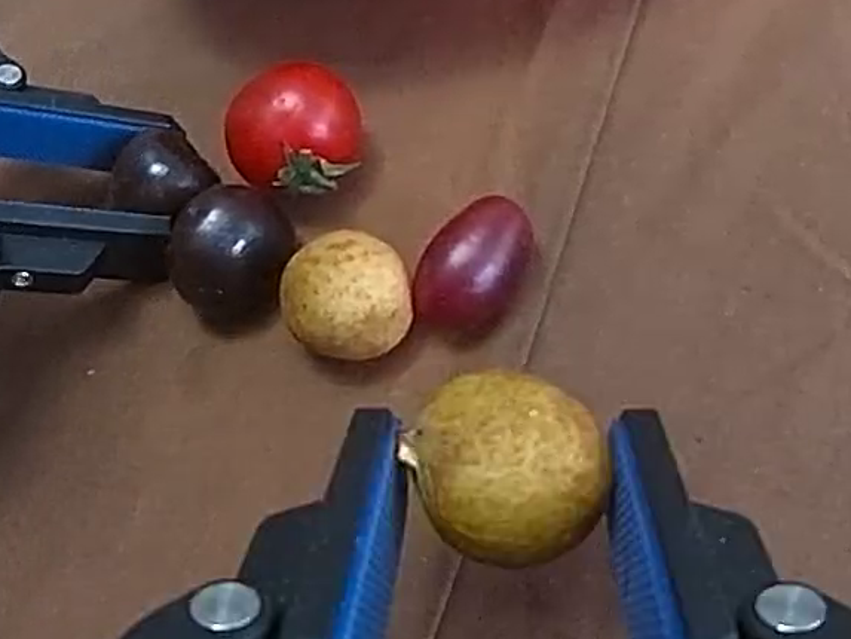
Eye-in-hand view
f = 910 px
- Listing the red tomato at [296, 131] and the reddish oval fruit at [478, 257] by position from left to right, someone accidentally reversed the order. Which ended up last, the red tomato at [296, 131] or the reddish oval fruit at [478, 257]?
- the red tomato
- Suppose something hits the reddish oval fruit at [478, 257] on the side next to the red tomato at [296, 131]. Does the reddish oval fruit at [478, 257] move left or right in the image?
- right
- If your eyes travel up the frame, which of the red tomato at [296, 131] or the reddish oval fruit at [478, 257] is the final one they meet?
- the red tomato
